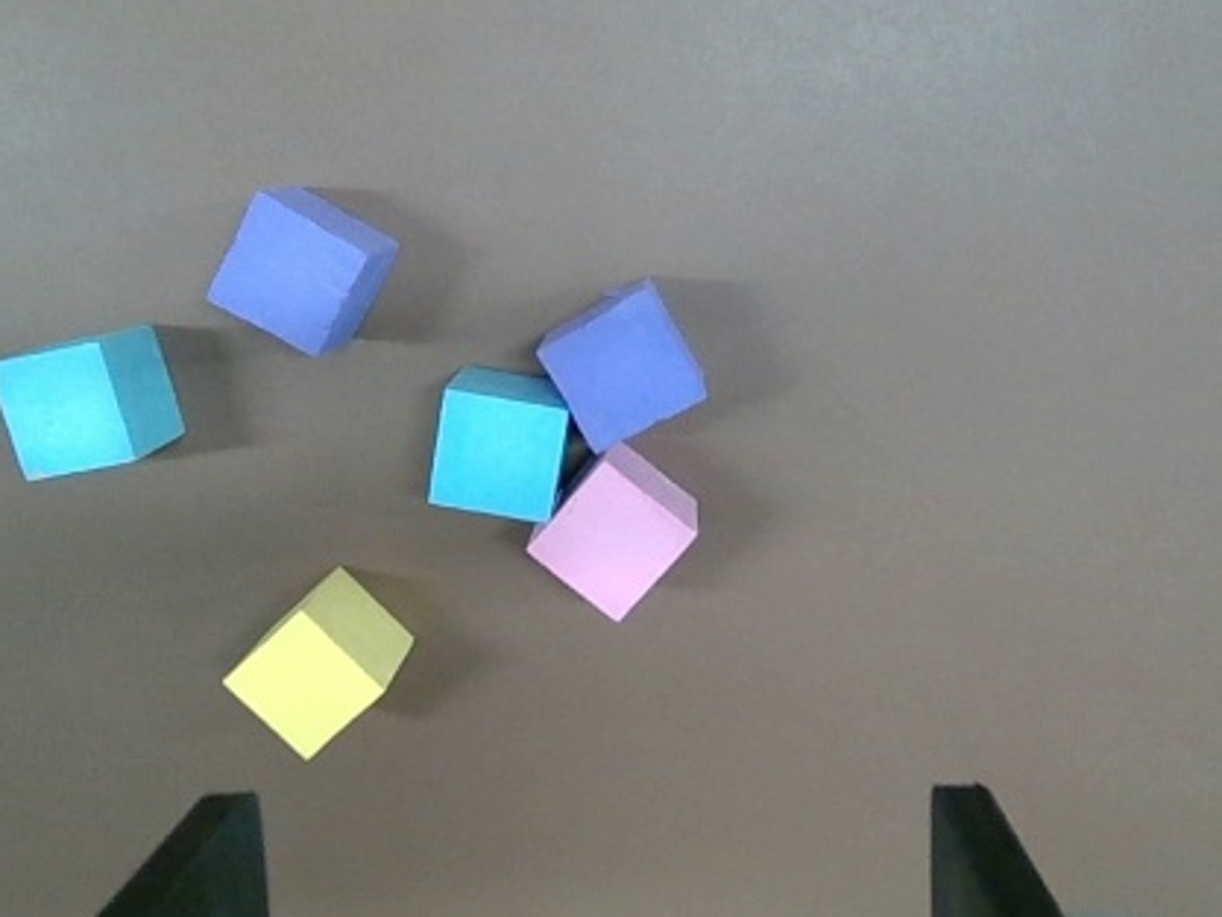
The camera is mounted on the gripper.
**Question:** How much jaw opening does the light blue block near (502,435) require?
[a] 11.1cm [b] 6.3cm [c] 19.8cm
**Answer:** b

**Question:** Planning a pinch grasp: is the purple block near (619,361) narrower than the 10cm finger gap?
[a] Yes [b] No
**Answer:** a

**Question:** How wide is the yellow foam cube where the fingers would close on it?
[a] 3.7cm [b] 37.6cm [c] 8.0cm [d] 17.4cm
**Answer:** c

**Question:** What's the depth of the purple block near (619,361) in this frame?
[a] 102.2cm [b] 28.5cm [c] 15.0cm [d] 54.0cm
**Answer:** d

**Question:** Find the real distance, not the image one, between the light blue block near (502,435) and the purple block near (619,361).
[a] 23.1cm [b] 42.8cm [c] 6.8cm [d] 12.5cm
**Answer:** c

